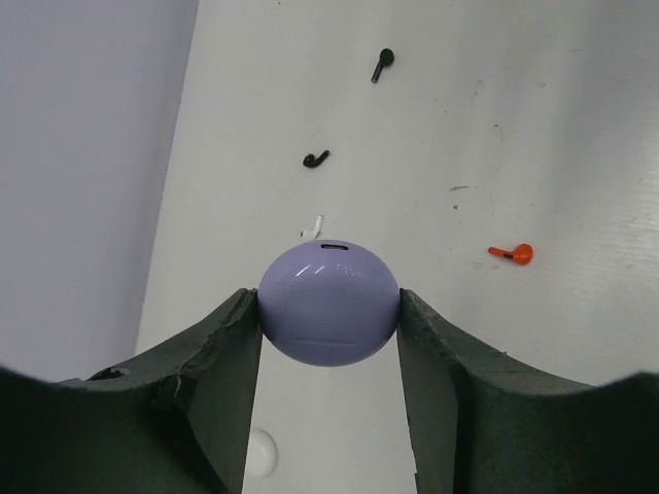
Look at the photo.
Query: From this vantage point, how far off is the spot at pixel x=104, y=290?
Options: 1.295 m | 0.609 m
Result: 0.609 m
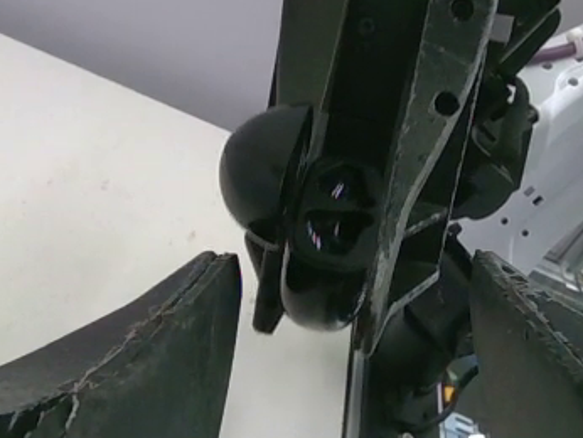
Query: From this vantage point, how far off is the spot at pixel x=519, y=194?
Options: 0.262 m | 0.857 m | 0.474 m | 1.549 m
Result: 0.474 m
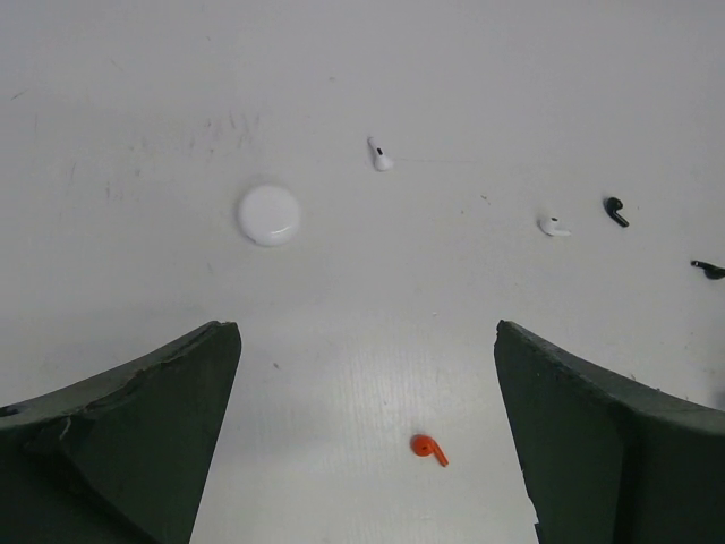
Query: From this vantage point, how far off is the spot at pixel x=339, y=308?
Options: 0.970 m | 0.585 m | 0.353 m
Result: 0.353 m
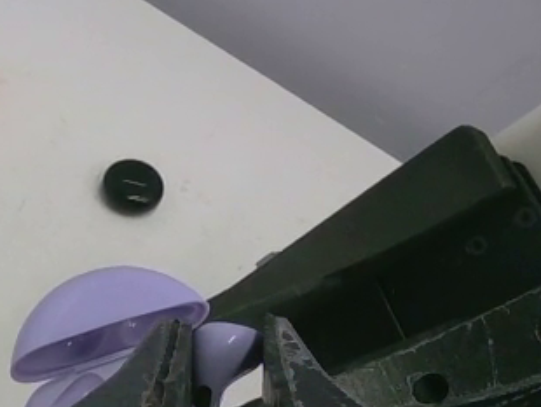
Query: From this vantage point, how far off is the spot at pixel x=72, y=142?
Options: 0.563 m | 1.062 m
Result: 0.563 m
